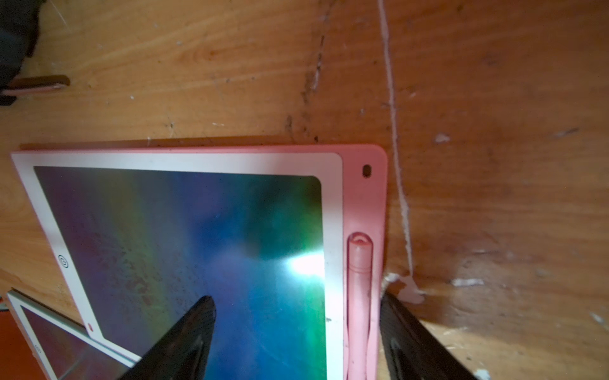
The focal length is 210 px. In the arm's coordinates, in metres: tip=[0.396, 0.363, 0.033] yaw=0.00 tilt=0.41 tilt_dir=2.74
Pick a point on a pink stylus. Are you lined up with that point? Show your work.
Pink stylus: at (360, 279)
Spot straight below the gripper: (307, 292)
Gap right in the picture ~ 0.024 m
Gap up in the picture ~ 0.013 m
Picture right, in the arm's axes = (cos(yaw), sin(yaw)) = (cos(0.00), sin(0.00)) = (1.000, 0.000)
Picture up, in the arm's axes = (-sin(yaw), cos(yaw)) = (0.000, 1.000)
Move = gap right * picture right + gap up * picture up = 0.024 * (1.000, 0.000) + 0.013 * (0.000, 1.000) = (0.024, 0.013) m
Target = tip + move = (0.396, 0.363) + (0.024, 0.013) = (0.420, 0.376) m
Distance to move = sqrt(0.024**2 + 0.013**2) = 0.027 m
Lined up (within 0.02 m)? 0.027 >= 0.02, so no
